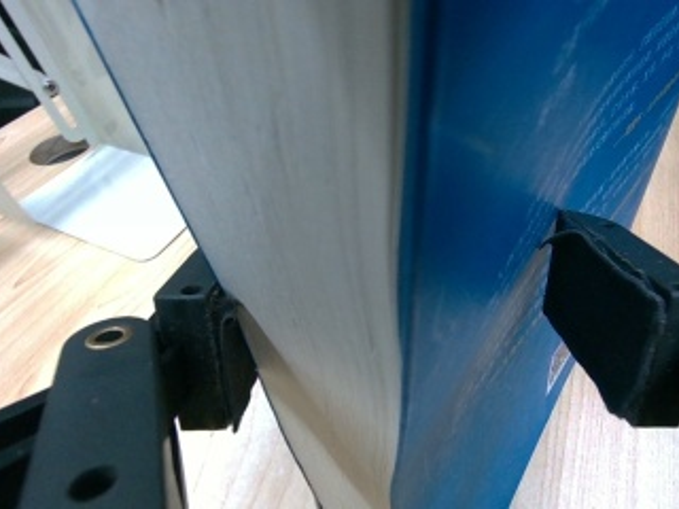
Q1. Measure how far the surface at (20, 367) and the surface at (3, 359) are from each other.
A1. 1.3 centimeters

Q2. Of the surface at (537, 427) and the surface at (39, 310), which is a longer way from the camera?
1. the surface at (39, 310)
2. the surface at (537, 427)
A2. 1

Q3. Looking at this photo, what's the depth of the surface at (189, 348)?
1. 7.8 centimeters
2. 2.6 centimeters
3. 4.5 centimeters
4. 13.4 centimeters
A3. 1

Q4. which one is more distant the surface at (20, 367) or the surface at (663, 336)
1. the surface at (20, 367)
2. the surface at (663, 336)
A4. 1

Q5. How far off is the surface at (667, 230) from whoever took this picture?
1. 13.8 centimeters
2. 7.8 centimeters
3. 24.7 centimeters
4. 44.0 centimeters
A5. 3

